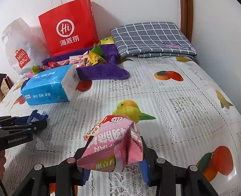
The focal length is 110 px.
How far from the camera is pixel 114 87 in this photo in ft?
0.88

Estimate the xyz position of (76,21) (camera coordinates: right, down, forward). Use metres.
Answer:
(-0.174, -0.324, 0.366)

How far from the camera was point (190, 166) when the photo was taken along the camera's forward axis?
0.06 metres

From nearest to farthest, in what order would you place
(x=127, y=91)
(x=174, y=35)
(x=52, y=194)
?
(x=52, y=194) → (x=127, y=91) → (x=174, y=35)

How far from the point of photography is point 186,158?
12.8 centimetres

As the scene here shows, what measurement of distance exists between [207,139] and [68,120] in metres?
0.26

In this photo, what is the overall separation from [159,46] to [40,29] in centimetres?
60.8

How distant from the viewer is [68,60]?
1.292ft

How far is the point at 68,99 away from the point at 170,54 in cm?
38.3

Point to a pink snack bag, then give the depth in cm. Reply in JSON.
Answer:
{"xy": [113, 147], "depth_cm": 7.9}

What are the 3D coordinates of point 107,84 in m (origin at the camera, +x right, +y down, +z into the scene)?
(-0.032, -0.034, 0.279)

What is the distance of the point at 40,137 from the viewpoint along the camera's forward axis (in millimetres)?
175

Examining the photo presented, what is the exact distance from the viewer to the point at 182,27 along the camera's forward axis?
0.47 m

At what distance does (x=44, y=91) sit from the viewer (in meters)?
0.23

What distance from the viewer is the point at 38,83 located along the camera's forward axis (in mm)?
225

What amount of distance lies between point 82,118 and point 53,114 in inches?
3.04

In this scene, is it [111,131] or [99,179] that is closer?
[111,131]
